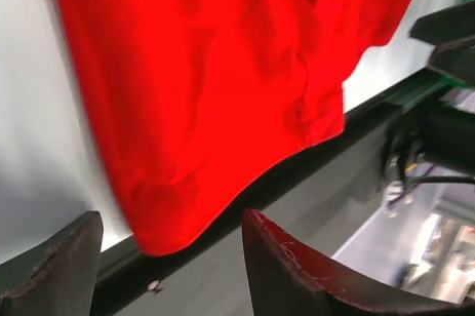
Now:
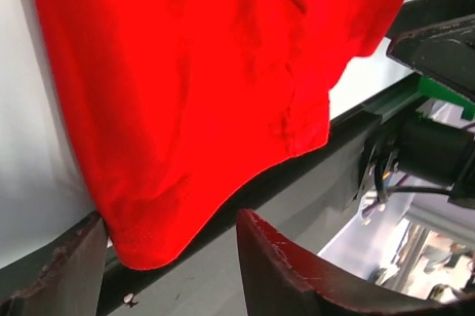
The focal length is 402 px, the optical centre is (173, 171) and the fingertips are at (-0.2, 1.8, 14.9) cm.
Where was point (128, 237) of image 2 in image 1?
[146, 223]
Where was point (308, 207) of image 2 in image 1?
[329, 199]
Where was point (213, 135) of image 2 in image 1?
[228, 126]
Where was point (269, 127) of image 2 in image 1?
[283, 117]
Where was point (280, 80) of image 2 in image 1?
[292, 71]
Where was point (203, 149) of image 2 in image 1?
[219, 139]
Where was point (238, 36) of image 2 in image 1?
[249, 29]
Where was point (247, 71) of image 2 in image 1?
[260, 63]
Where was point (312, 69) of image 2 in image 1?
[325, 59]
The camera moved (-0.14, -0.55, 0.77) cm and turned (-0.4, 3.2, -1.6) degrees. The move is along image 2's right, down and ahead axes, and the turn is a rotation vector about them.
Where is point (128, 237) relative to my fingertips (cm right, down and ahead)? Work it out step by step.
Match in image 1: (146, 223)
Lens distortion: small
Without the rotation = (146, 223) rotated by (0.4, -3.2, 1.6) degrees = (122, 219)
Shift in y = 219 − 237 = -18 px
Pixels from centre = 219 − 171 = 48 px
Depth = (focal length × move down − pixels from centre × move ahead) ÷ shift = (402 × (-0.55) − 48 × 0.77) ÷ (-18) = (-221.1 − 36.96) ÷ (-18) = -258.06 ÷ (-18) = 14.3 cm
Right of the camera = (x − centre x) × depth ÷ focal length = (128 − 173) × 14.3 ÷ 402 = -1.6 cm
Down from the camera = (y − centre y) × depth ÷ focal length = (237 − 171) × 14.3 ÷ 402 = 2.3 cm
From the fingertips = (right, down, depth) − fingertips = (-1.6, 2.3, 14.3) − (-0.2, 1.8, 14.9) = (-1.4, 0.5, -0.6) cm
Between the fingers? yes
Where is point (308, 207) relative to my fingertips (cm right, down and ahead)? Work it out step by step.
Match in image 1: (329, 199)
Lens distortion: small
Without the rotation = (329, 199) rotated by (0.4, -3.2, 1.6) degrees = (303, 200)
Shift in y = 200 − 207 = -7 px, too small to triangulate
Estimated depth ≈ 31.9 cm
Right of the camera = (x − centre x) × depth ÷ focal length = (308 − 173) × 31.9 ÷ 402 = 10.7 cm
Down from the camera = (y − centre y) × depth ÷ focal length = (207 − 171) × 31.9 ÷ 402 = 2.9 cm
From the fingertips = (right, down, depth) − fingertips = (10.7, 2.9, 31.9) − (-0.2, 1.8, 14.9) = (10.9, 1.1, 17.0) cm
Between the fingers? no
